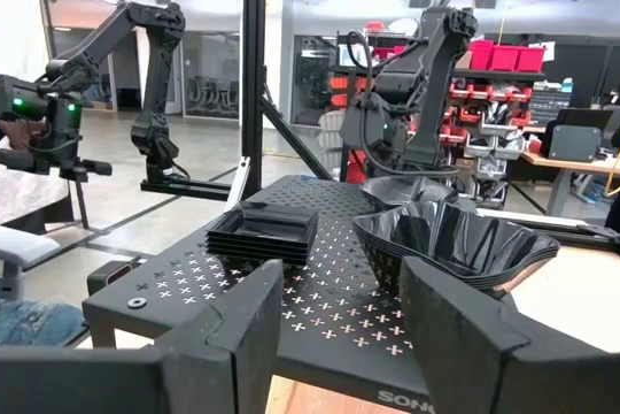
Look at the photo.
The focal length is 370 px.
tool tip to the small glossy black angular dish at pixel [390, 191], distance please About 0.343 m
